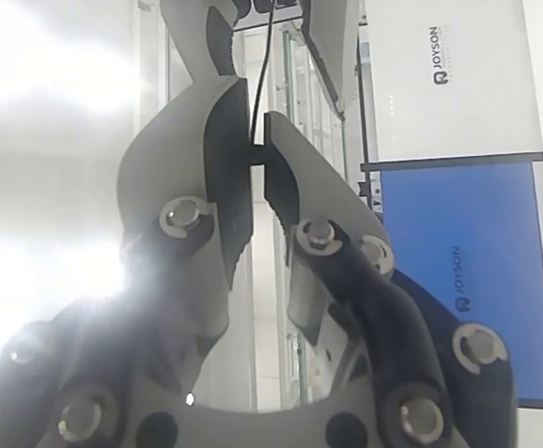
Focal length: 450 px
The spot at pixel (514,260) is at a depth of 2.89 metres.
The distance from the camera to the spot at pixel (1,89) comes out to 4.42 metres.
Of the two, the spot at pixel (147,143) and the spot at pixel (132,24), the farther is the spot at pixel (132,24).
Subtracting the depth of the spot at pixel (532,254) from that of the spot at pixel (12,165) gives 1.67 metres.
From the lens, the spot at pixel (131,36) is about 4.36 metres away.
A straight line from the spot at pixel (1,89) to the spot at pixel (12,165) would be 0.81 metres long.
